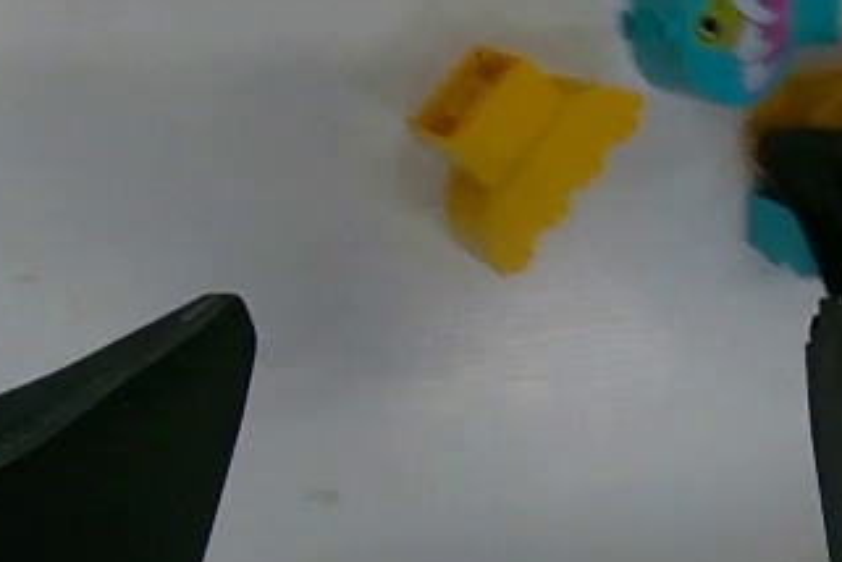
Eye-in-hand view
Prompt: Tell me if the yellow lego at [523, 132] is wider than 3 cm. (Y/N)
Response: Y

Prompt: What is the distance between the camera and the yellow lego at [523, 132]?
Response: Approx. 27.6 cm

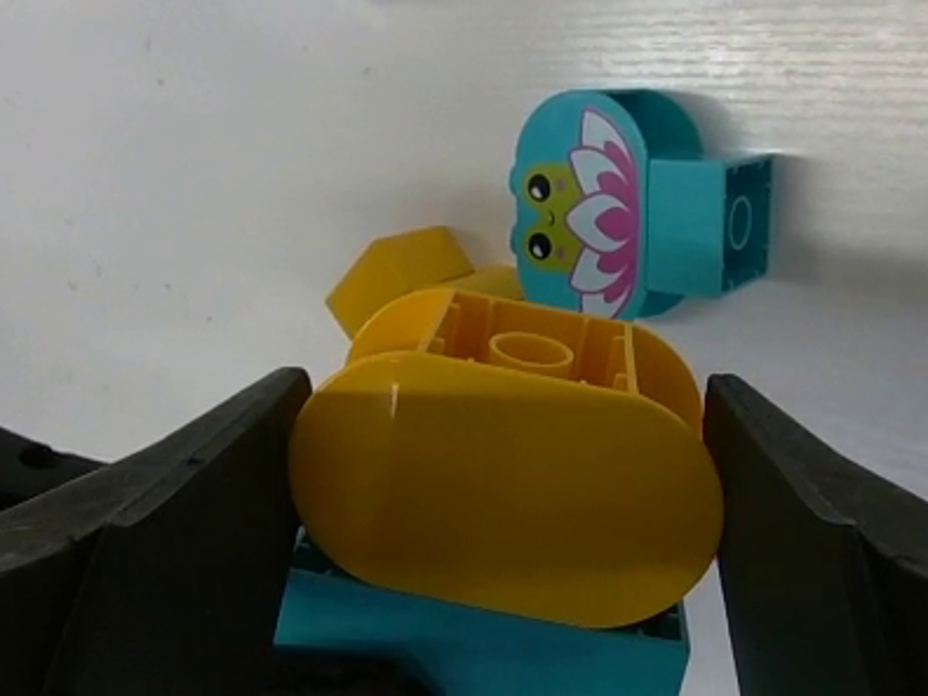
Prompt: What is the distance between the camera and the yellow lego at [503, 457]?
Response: Approx. 12.3 cm

